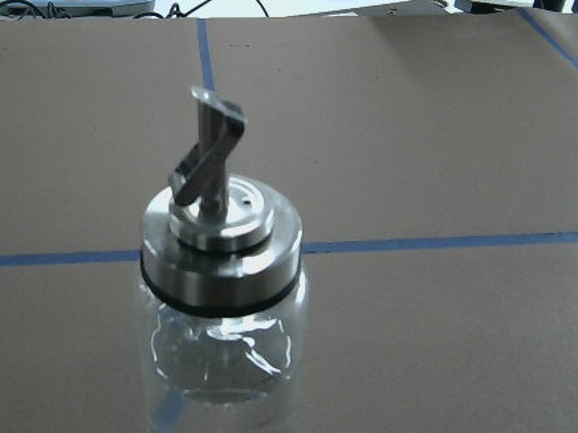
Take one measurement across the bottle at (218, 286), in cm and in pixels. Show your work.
Actual size ~ 5.6 cm
Edge pixels: (135, 286), (306, 286)
Size in pixels = 306 - 135 = 171 px
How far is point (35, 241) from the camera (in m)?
0.423
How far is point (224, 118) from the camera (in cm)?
16.7
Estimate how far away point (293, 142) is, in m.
0.528
